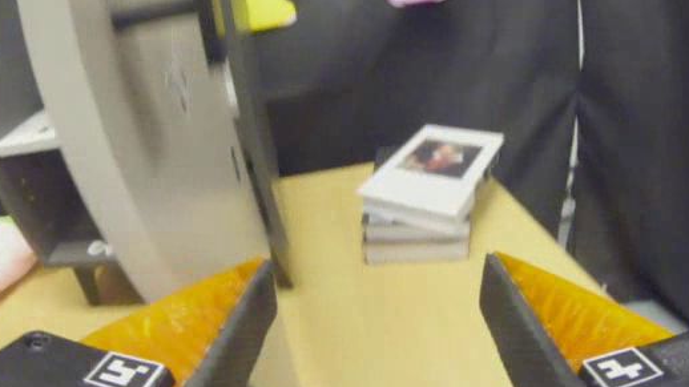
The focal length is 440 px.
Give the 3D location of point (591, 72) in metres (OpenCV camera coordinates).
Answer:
(0.636, -0.323, 0.924)

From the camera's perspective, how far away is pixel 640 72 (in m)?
0.793

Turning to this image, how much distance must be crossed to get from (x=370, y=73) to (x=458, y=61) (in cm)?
21.3

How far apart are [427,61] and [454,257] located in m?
0.531

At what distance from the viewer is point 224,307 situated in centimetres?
12.8

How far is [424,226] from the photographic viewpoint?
24.78 inches

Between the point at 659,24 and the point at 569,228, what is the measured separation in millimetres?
777

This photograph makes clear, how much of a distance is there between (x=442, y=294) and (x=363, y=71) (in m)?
0.593

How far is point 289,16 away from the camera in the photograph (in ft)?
2.874

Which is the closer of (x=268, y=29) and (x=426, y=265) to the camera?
(x=426, y=265)

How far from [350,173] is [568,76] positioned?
63.2 centimetres

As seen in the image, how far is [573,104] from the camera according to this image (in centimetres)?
100.8

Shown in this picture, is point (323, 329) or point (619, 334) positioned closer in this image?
point (619, 334)

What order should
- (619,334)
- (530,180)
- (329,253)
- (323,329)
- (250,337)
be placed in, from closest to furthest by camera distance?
(619,334)
(250,337)
(323,329)
(329,253)
(530,180)

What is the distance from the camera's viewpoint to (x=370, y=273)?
67.4cm

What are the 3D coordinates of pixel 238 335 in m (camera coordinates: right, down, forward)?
(-0.031, 0.050, 0.120)

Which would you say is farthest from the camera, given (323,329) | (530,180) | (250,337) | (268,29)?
(530,180)

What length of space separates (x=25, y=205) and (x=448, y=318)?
0.669 metres

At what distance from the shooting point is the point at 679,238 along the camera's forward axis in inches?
35.09

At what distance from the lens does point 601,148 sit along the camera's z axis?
3.306 ft

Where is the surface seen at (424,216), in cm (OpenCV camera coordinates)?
(11.4, 3.9, 60.7)

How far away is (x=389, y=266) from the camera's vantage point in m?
0.681

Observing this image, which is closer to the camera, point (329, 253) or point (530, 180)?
point (329, 253)
